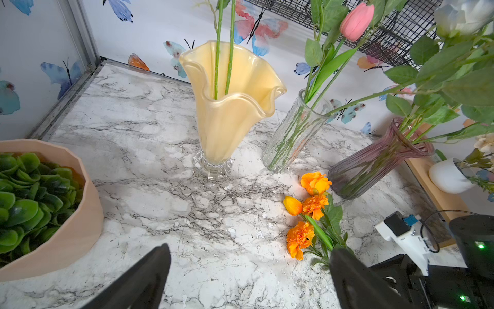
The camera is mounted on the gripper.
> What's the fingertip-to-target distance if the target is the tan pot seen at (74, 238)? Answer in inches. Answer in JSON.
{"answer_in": 9.2}
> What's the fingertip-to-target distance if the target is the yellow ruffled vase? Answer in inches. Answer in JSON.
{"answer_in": 6.5}
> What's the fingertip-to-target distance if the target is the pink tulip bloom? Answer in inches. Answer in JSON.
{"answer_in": 13.0}
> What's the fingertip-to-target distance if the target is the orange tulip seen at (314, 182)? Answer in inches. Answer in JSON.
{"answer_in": 14.5}
